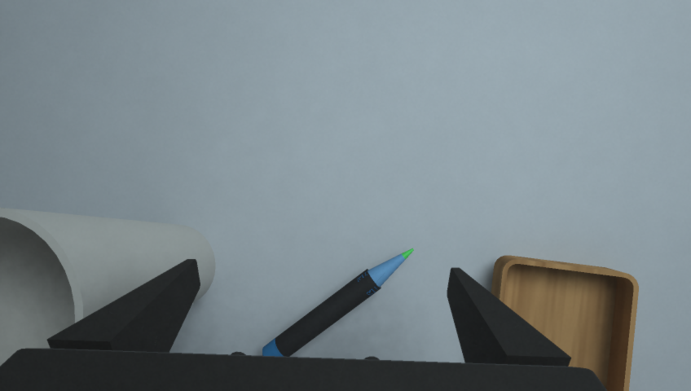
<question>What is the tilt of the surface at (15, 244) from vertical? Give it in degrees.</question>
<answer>roughly 6 degrees</answer>
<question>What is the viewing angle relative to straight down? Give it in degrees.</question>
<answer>roughly 7 degrees</answer>
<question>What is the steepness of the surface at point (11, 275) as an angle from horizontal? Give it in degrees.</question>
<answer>roughly 84 degrees</answer>
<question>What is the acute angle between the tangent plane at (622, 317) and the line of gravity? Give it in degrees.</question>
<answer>roughly 0 degrees</answer>
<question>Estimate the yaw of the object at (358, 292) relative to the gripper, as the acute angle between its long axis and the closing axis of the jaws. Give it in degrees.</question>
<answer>roughly 39 degrees</answer>
